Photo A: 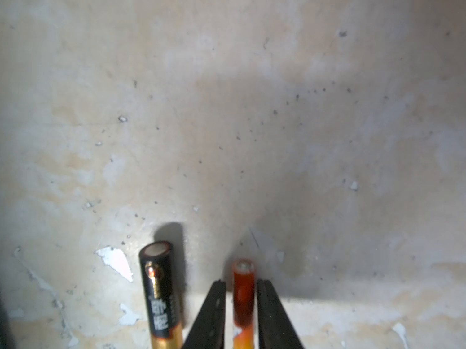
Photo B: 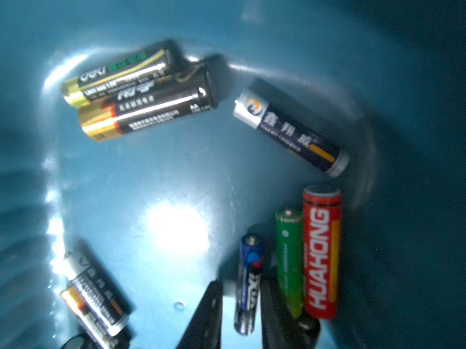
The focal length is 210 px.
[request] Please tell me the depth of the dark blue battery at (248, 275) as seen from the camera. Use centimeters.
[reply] 9
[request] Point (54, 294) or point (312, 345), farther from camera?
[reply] point (54, 294)
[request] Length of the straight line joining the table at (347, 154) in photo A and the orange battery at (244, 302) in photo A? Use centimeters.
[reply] 7
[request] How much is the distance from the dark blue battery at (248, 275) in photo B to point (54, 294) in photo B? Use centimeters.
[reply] 10
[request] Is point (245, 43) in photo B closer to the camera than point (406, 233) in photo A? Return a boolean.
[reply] true
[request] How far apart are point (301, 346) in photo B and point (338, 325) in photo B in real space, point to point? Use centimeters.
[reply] 4
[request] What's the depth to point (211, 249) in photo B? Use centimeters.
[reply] 9
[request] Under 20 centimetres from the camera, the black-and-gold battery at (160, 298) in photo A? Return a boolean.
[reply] true
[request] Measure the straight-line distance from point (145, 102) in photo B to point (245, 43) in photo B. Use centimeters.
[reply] 4
